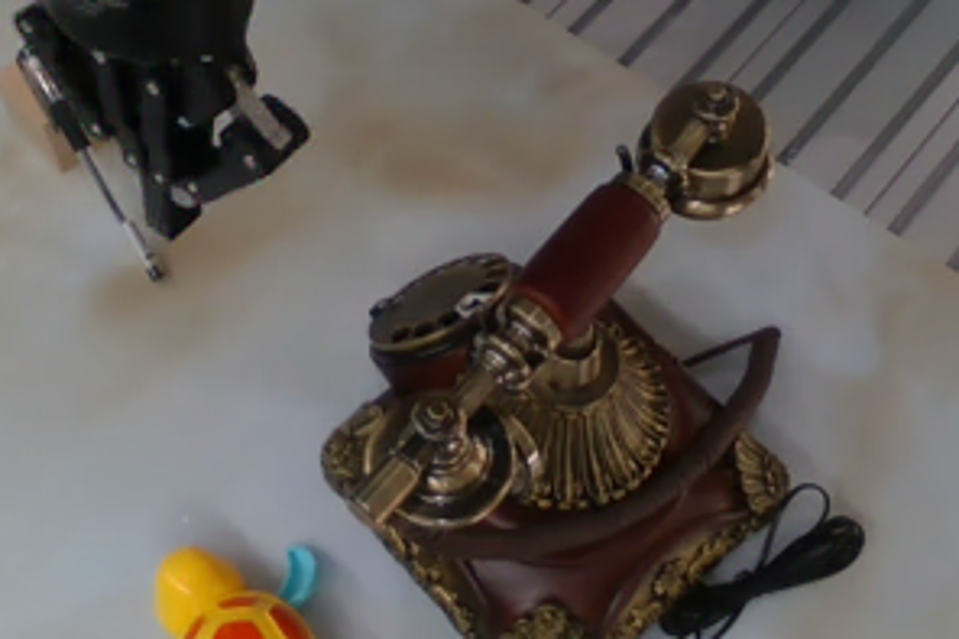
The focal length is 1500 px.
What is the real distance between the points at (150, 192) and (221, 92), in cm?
9.1
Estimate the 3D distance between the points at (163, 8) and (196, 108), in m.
0.058
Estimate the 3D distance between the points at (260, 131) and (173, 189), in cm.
7.6
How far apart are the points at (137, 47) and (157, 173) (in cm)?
9.3
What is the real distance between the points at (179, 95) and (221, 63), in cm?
2.9
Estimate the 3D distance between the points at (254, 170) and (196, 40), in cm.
5.6
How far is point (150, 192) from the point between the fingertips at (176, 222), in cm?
2.8
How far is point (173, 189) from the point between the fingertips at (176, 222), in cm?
3.3
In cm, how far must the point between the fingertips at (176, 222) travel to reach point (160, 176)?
4.6
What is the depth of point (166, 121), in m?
0.556
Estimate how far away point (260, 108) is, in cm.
54.6
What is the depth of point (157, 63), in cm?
54.4
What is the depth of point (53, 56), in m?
0.582
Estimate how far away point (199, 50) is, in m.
0.519
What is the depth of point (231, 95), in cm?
53.8
